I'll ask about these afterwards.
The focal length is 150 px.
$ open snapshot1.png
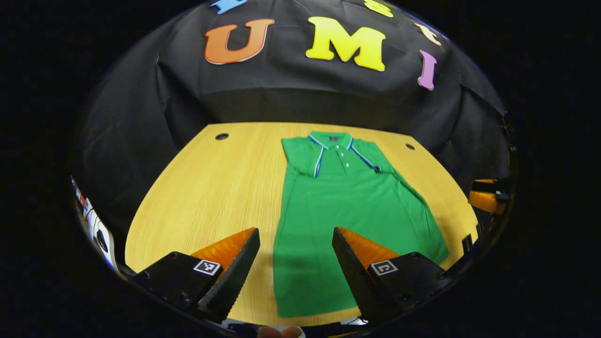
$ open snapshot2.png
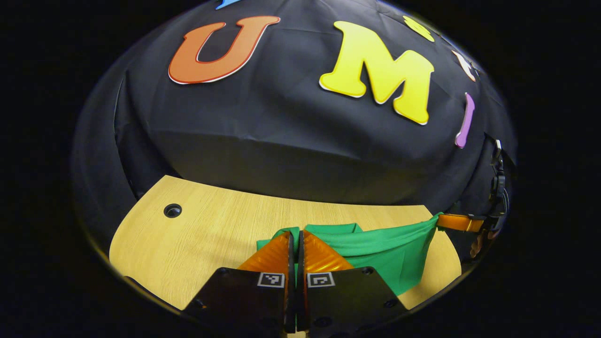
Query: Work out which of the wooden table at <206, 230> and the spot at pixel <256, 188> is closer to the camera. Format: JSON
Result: {"estimate": "wooden table at <206, 230>"}
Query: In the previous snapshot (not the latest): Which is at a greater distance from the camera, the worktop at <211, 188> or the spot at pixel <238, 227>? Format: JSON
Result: {"estimate": "worktop at <211, 188>"}
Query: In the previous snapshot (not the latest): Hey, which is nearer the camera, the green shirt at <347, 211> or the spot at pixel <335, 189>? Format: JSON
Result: {"estimate": "green shirt at <347, 211>"}
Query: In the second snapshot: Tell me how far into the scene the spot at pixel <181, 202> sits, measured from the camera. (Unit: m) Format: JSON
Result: {"estimate_m": 0.301}
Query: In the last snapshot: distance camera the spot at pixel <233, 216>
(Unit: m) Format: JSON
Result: {"estimate_m": 0.321}
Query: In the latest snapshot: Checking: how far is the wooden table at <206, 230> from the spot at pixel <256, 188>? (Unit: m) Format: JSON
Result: {"estimate_m": 0.193}
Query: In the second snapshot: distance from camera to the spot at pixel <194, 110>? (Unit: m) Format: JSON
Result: {"estimate_m": 0.273}
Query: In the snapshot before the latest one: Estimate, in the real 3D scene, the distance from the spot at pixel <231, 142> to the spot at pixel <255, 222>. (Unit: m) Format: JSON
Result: {"estimate_m": 0.356}
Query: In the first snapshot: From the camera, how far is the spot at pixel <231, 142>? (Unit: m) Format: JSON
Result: {"estimate_m": 0.480}
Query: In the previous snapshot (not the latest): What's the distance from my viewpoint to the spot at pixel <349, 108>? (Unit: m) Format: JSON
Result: {"estimate_m": 0.576}
